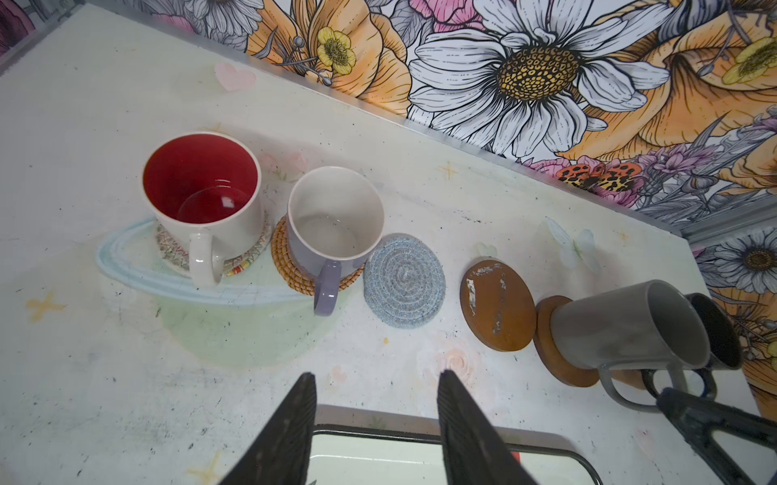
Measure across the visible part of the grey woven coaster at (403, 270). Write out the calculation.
Real span ≈ 10.8 cm
Opposite edges: (378, 317), (430, 249)
Apparent span = √((430 - 378)² + (317 - 249)²) = 86 px
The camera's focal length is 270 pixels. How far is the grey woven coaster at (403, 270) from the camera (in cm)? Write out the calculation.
Distance from the camera = focal length · real span / apparent span = 270 · 10.8 / 86 = 33.9 cm
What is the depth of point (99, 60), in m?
0.324
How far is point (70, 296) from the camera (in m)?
0.230
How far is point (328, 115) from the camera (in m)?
0.403
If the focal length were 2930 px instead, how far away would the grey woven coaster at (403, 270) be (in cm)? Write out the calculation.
Distance from the camera = focal length · real span / apparent span = 2930 · 10.8 / 86 = 368.0 cm
